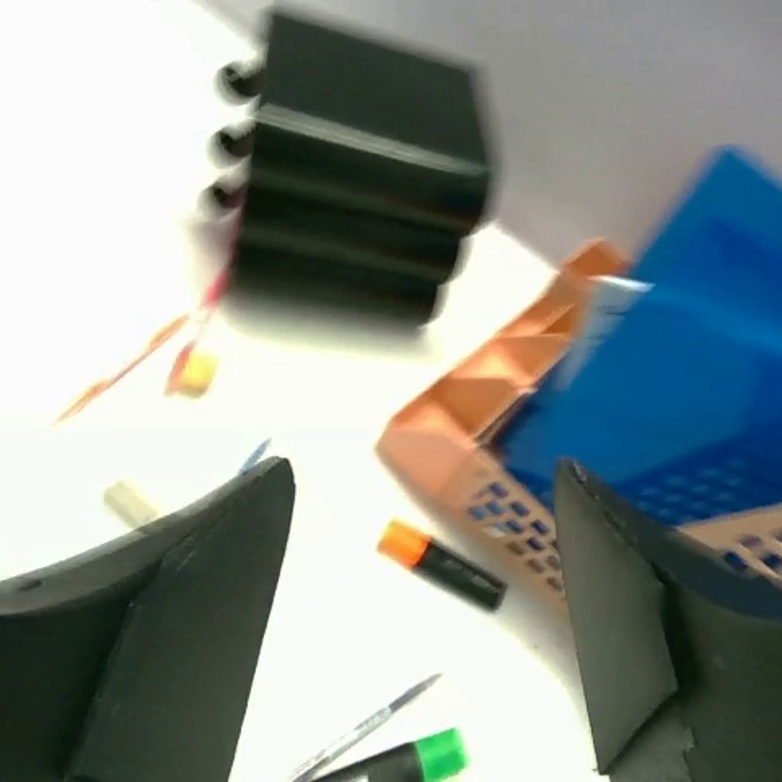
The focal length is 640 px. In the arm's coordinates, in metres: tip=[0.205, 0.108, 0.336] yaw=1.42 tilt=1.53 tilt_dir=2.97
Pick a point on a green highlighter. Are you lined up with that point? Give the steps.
Green highlighter: at (434, 758)
Going straight down, the gripper lands at: (263, 718)
Gap right in the picture ≈ 0.109 m
Gap up in the picture ≈ -0.018 m
Picture right, in the arm's axes = (cos(yaw), sin(yaw)) = (cos(1.42), sin(1.42)) = (0.150, 0.989)
Picture up, in the arm's axes = (-sin(yaw), cos(yaw)) = (-0.989, 0.150)
Move = gap right · picture right + gap up · picture up = 0.109 · (0.150, 0.989) + (-0.018) · (-0.989, 0.150) = (0.034, 0.105) m
Target = tip + move = (0.205, 0.108) + (0.034, 0.105) = (0.239, 0.213) m
Length of the move = √(0.034² + 0.105²) = 0.110 m
Lined up (within 0.02 m)? 0.110 ≥ 0.02, so no
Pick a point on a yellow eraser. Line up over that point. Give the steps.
Yellow eraser: at (194, 378)
Going straight down, the gripper lands at: (263, 718)
Gap right in the picture ≈ -0.095 m
Gap up in the picture ≈ 0.235 m
Picture right, in the arm's axes = (cos(yaw), sin(yaw)) = (cos(1.42), sin(1.42)) = (0.150, 0.989)
Picture up, in the arm's axes = (-sin(yaw), cos(yaw)) = (-0.989, 0.150)
Move = gap right · picture right + gap up · picture up = -0.095 · (0.150, 0.989) + 0.235 · (-0.989, 0.150) = (-0.247, -0.059) m
Target = tip + move = (0.205, 0.108) + (-0.247, -0.059) = (-0.042, 0.049) m
Length of the move = √((-0.247)² + (-0.059)²) = 0.254 m
Lined up before the move (within 0.02 m)? 0.254 ≥ 0.02, so no
